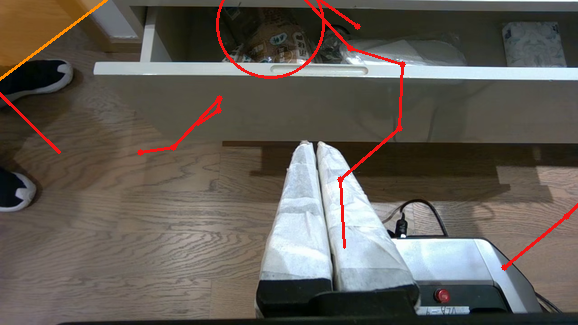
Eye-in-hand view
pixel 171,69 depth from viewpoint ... 14.7 inches
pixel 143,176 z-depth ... 38.0 inches
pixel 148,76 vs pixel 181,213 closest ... pixel 148,76
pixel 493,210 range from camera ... 37.4 inches
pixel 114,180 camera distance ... 37.9 inches
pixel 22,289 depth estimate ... 34.5 inches
